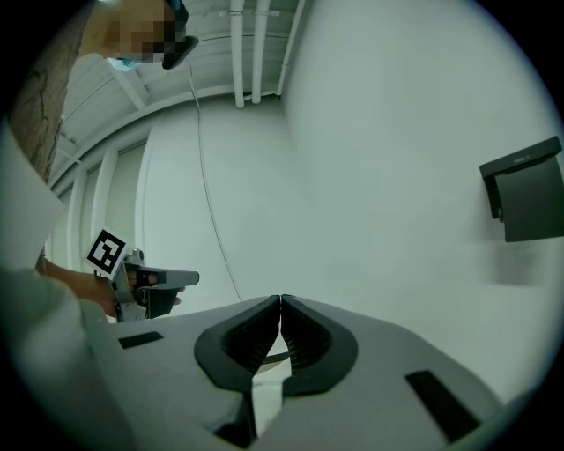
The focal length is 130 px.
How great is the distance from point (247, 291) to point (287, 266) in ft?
1.202

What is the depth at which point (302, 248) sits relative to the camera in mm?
1058

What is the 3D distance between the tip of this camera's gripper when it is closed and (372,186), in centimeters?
55.5

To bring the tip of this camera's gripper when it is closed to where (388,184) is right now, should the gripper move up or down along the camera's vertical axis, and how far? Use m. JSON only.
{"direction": "up", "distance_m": 0.199}

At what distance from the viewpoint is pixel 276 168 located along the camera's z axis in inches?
44.37

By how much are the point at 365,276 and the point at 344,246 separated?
7.90 inches

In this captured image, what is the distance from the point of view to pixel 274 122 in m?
1.215

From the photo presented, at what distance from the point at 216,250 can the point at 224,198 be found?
41.6 centimetres

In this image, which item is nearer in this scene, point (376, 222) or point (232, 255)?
point (376, 222)

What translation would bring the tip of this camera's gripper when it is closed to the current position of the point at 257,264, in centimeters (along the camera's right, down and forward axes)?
(-18.0, 24.6, 87.4)

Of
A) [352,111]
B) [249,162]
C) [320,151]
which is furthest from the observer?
[249,162]

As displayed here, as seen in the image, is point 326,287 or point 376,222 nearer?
point 376,222

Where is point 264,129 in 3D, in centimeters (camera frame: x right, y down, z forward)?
(-17.8, -97.6, 117.8)

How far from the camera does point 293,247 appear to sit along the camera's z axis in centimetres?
104.8

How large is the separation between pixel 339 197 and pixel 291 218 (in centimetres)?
46.9

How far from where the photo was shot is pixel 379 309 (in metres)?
0.461

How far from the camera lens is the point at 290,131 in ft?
3.927

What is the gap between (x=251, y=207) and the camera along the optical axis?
1.039 metres

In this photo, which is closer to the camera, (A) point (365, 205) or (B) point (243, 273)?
(A) point (365, 205)

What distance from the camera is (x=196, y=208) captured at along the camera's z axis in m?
0.962

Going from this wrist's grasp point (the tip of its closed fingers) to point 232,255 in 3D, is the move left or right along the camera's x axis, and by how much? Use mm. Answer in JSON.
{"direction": "left", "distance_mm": 373}

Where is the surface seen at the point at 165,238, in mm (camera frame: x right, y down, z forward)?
(-961, 104, 882)

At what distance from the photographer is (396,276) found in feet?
1.273

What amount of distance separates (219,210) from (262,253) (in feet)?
1.549

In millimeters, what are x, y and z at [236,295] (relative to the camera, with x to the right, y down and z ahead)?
(-348, 534, 917)

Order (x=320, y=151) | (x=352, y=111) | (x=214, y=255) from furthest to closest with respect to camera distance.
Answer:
(x=214, y=255), (x=320, y=151), (x=352, y=111)

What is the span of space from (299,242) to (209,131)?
139.4cm
